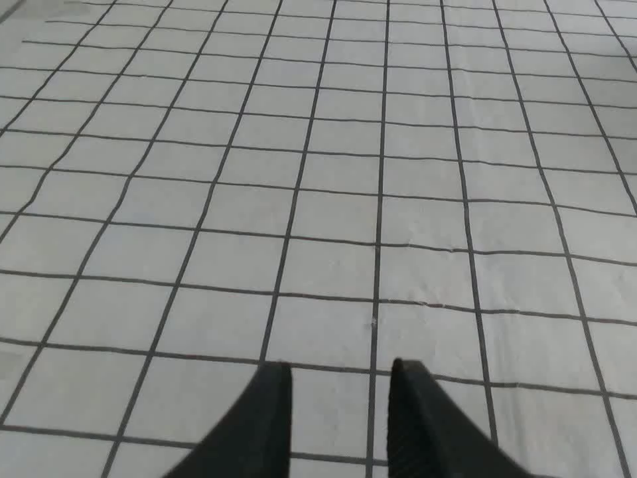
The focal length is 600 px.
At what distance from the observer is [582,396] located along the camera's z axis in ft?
0.835

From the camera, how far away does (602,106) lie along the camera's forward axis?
0.424 meters

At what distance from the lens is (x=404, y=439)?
9.9cm

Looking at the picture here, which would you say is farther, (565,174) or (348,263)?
(565,174)

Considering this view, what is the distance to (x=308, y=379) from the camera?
0.258 meters

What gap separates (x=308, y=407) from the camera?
24.9 cm

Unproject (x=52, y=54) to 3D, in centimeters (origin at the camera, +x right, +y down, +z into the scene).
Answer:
(-20.6, -14.3, 46.9)

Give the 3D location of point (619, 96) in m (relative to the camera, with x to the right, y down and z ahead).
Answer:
(0.216, -0.102, 0.434)

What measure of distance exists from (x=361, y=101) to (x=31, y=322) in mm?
258

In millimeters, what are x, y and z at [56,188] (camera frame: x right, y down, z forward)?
(-152, -29, 349)

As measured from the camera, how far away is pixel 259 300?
0.290m

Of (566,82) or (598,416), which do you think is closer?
(598,416)

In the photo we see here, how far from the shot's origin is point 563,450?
23.7cm

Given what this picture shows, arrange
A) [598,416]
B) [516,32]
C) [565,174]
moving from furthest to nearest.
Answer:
[516,32]
[565,174]
[598,416]

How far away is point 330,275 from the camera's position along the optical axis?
0.302 metres

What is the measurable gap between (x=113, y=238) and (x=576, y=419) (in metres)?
0.239

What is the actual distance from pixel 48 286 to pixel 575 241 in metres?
0.273

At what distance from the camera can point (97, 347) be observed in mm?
268

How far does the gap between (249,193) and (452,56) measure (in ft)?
0.737

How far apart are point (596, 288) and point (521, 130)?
0.140 m

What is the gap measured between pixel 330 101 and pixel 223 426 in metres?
0.359

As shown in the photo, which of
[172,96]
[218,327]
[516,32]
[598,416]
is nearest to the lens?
[598,416]

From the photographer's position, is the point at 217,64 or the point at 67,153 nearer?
the point at 67,153
